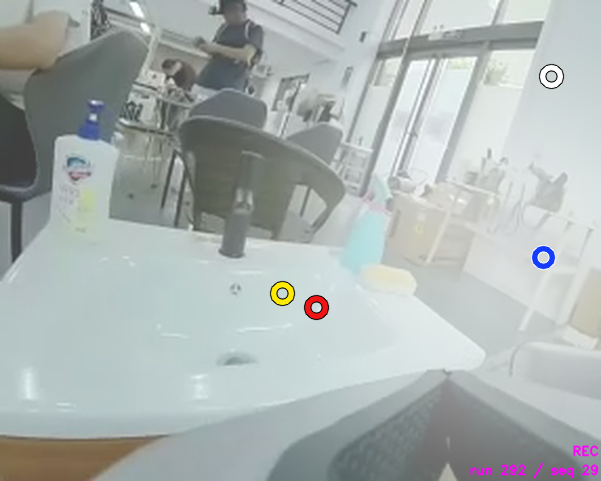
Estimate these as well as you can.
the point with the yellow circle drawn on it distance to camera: 0.57 meters
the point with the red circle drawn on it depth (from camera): 0.56 meters
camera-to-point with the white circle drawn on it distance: 1.91 meters
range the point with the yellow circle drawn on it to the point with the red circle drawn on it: 0.06 meters
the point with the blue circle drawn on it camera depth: 1.75 meters
